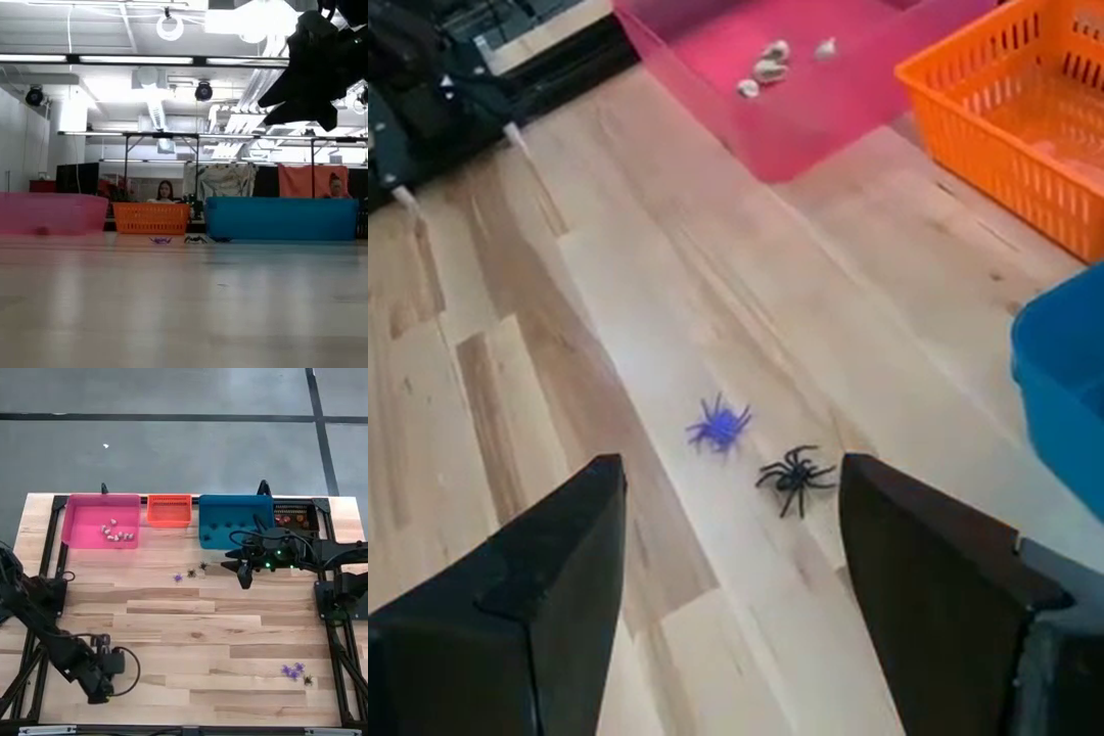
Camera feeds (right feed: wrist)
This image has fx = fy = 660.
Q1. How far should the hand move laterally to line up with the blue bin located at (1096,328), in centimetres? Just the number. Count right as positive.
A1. +14.7

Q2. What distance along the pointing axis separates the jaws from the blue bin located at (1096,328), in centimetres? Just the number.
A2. 14.3

